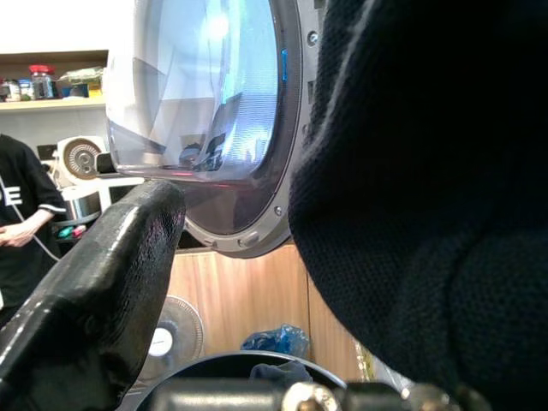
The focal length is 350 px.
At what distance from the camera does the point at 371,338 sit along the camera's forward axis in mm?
72

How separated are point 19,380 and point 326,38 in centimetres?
8.7

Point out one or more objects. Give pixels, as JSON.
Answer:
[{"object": "cloth", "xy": [428, 171]}, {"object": "person", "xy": [18, 214]}]

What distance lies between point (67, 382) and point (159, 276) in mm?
27

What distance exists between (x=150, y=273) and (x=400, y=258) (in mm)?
52

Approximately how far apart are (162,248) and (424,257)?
0.057 metres

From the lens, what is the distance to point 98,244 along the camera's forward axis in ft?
0.212

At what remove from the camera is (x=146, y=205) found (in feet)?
0.255

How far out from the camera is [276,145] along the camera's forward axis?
0.340m

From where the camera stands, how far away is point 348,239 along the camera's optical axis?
0.242 ft

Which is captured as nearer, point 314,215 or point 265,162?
point 314,215

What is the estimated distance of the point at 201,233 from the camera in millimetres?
451

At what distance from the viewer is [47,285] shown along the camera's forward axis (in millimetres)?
63

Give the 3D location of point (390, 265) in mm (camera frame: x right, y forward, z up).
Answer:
(23, 69, -13)

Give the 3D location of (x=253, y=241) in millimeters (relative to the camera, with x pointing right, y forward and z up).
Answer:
(-23, 386, -46)

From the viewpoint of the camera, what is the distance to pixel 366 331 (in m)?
0.073

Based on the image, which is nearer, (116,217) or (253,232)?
(116,217)
